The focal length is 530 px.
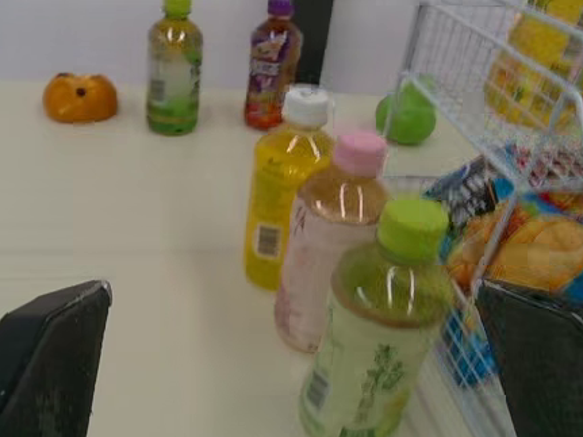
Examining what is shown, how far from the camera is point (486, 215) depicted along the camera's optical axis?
384 mm

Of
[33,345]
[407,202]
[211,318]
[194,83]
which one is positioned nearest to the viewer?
[33,345]

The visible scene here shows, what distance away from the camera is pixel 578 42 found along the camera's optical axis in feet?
1.075

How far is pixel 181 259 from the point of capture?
43.5cm

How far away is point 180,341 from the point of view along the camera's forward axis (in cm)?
35.9

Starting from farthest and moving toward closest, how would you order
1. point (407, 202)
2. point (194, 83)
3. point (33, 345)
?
point (194, 83), point (407, 202), point (33, 345)

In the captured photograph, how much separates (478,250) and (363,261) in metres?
0.149

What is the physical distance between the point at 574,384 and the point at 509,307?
0.020m

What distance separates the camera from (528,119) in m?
0.351

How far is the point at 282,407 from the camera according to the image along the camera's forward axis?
326mm

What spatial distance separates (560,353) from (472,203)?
332mm

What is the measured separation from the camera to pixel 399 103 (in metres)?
0.670

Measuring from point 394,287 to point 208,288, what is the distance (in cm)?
20.0

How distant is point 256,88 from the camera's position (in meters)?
0.644

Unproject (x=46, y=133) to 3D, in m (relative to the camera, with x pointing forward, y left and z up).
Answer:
(0.590, 0.279, 0.097)

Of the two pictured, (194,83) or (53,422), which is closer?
(53,422)

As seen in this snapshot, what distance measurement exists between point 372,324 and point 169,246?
0.245m

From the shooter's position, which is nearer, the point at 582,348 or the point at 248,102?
the point at 582,348

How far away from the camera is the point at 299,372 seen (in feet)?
1.154

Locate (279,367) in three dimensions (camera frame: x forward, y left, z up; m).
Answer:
(0.354, 0.008, -0.100)

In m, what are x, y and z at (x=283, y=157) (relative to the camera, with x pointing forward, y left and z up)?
(0.358, 0.006, 0.040)

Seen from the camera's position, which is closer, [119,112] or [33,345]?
[33,345]

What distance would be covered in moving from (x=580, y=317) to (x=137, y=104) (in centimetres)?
67.6
